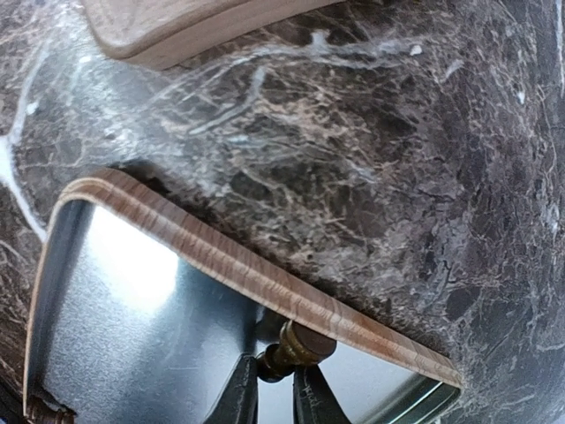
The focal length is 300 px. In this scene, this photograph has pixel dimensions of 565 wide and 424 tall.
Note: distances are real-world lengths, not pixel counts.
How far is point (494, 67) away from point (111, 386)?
0.195 metres

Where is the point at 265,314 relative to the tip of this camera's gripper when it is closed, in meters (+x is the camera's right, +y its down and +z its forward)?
(-0.003, -0.019, 0.002)

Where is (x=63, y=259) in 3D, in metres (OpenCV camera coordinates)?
(-0.072, 0.016, 0.085)

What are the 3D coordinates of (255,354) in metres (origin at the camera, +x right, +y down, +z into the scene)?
(-0.007, 0.051, 0.101)

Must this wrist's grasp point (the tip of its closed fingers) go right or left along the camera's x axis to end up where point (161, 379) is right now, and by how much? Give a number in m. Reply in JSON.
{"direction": "left", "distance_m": 0.046}

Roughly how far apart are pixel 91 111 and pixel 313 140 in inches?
2.51

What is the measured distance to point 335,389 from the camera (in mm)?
110

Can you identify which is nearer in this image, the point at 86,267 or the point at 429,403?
the point at 86,267

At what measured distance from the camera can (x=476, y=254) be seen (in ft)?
0.303

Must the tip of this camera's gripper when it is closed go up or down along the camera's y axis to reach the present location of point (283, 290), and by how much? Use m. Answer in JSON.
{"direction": "up", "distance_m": 0.031}

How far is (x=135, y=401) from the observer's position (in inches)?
4.40

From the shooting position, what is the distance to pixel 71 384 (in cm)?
10.9

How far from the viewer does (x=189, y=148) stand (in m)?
0.078

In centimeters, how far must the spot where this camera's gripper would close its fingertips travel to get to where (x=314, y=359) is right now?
2.2

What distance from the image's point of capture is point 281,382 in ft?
0.350

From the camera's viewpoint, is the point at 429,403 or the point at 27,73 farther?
the point at 429,403

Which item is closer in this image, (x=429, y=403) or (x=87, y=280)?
(x=87, y=280)

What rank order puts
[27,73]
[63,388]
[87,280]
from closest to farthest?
[27,73] < [87,280] < [63,388]

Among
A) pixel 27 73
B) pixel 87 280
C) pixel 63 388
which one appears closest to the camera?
pixel 27 73

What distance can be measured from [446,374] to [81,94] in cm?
16.6

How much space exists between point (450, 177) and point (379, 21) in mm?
51

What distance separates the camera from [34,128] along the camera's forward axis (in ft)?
0.238

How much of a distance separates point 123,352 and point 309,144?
0.337ft

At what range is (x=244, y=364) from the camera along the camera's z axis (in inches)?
3.15

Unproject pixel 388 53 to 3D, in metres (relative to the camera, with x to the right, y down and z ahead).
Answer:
(0.031, -0.043, 0.071)

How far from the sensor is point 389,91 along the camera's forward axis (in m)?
0.074
